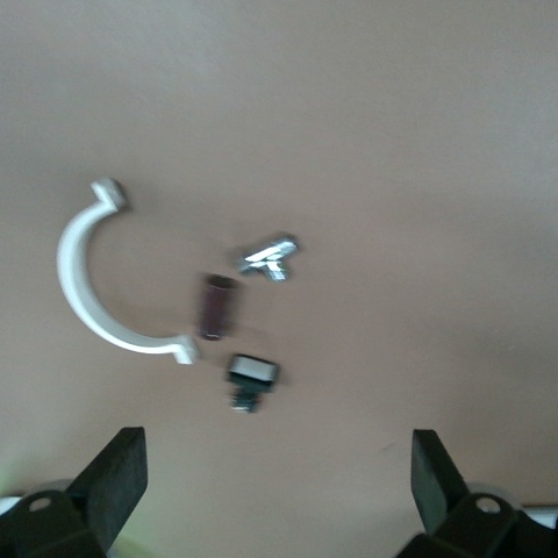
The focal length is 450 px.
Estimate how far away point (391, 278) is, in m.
0.443
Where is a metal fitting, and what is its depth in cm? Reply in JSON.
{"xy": [269, 258], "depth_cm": 43.0}
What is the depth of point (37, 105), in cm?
41.3
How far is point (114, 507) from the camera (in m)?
0.127
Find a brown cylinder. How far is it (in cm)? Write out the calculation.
Location: (216, 306)
Edge pixels: (213, 339), (222, 276)
Size in the image = sqrt((222 - 213)^2 + (339 - 276)^2) = 64 px
Actual size ≈ 6.5 cm
Depth = focal length * actual size / size in the image = 450 * 6.5 / 64 = 45.7 cm
